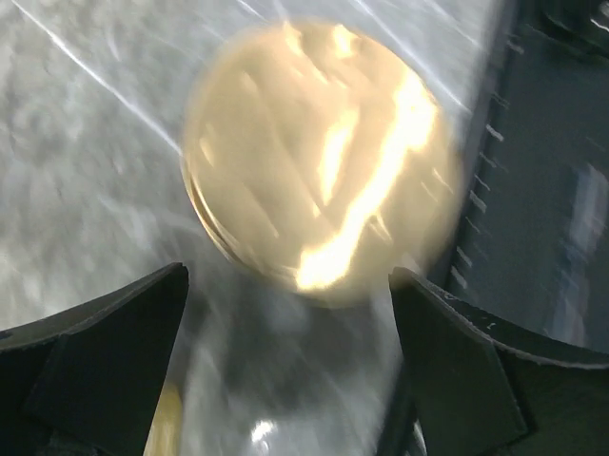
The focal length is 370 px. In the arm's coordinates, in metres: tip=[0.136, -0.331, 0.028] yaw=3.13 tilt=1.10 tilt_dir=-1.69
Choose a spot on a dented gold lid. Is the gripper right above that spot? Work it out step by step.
Dented gold lid: at (322, 166)
Spot straight below the gripper: (288, 274)
Gap right in the picture ≈ 0.001 m
Gap up in the picture ≈ 0.027 m
Picture right, in the arm's axes = (cos(yaw), sin(yaw)) = (cos(3.13), sin(3.13)) = (-1.000, 0.012)
Picture up, in the arm's axes = (-sin(yaw), cos(yaw)) = (-0.012, -1.000)
Move = gap right × picture right + gap up × picture up = 0.001 × (-1.000, 0.012) + 0.027 × (-0.012, -1.000) = (-0.001, -0.027) m
Target = tip + move = (0.136, -0.331) + (-0.001, -0.027) = (0.135, -0.358) m
Distance to move = √((-0.001)² + (-0.027)²) = 0.027 m
Lined up (within 0.02 m)? 0.027 ≥ 0.02, so no
